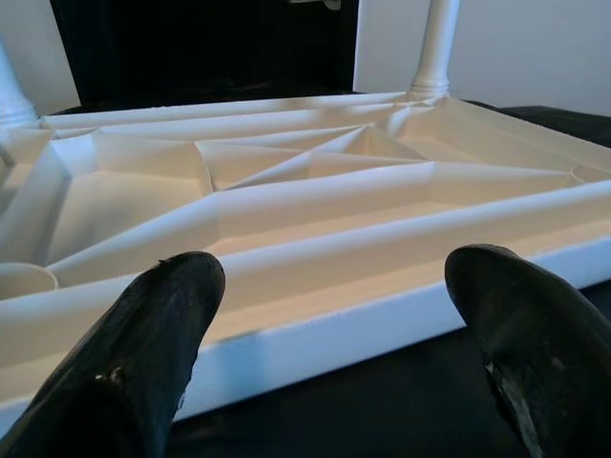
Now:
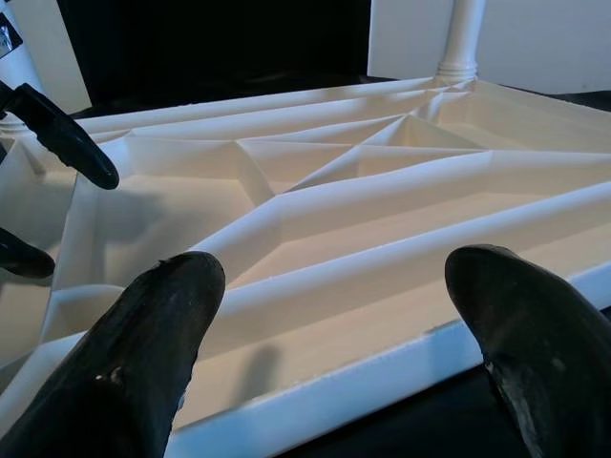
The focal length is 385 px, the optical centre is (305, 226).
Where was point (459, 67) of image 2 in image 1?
[431, 83]
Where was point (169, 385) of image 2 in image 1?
on the gripper
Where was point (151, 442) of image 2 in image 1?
on the gripper
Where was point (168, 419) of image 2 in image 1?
on the gripper
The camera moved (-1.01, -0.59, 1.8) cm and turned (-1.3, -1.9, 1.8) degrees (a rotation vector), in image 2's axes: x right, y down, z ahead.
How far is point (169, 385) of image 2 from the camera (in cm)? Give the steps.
Same point in image 1: it moves with the camera, so can't triangulate
Depth by eye ≈ 7.0 cm
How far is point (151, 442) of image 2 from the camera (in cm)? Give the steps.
Same point in image 1: it moves with the camera, so can't triangulate
Depth by eye ≈ 6.2 cm
